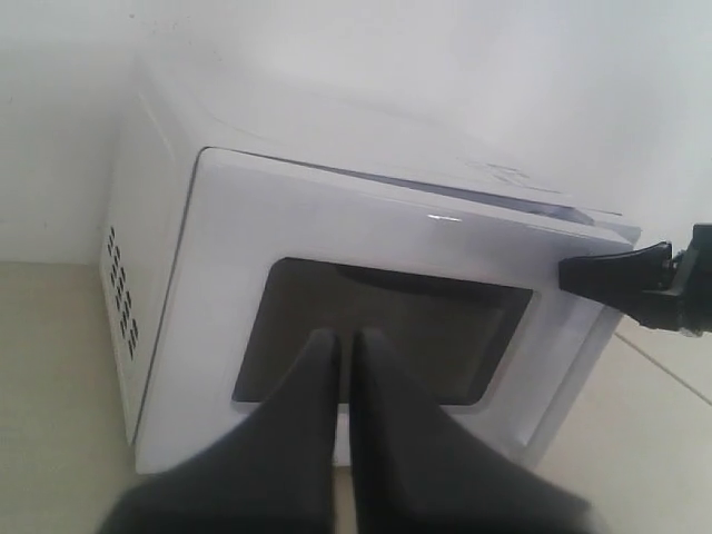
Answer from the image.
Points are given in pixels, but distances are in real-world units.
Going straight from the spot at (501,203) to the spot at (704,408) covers 57cm.
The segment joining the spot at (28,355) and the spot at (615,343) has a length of 82cm.
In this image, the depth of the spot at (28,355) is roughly 48cm.
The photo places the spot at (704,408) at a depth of 78cm.
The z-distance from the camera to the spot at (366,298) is 40cm.
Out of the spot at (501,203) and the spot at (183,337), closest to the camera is the spot at (183,337).
